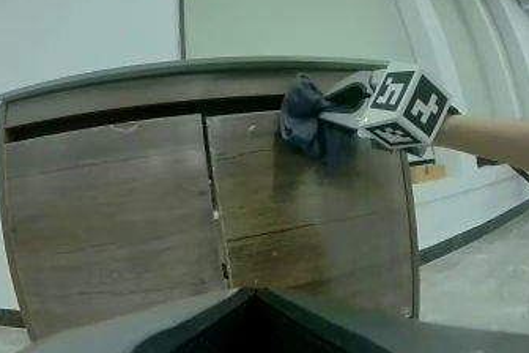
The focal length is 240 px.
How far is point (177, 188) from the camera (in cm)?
35.1
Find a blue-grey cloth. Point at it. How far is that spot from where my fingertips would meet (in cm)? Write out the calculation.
Where the fingertips would meet: pixel (261, 281), depth ≈ 11.0 cm
Blue-grey cloth: pixel (306, 136), depth ≈ 36.1 cm
Ahead = object depth - fingertip depth = 36.1 - 11.0 = 25.1 cm
Right of the fingertips ≈ 8.7 cm
Down from the fingertips ≈ -10.9 cm
Total distance = √(ahead² + right² + down²) = √(25.1² + 8.7² + (-10.9)²) = 28.7 cm
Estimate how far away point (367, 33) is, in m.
1.26
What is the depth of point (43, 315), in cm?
29.6
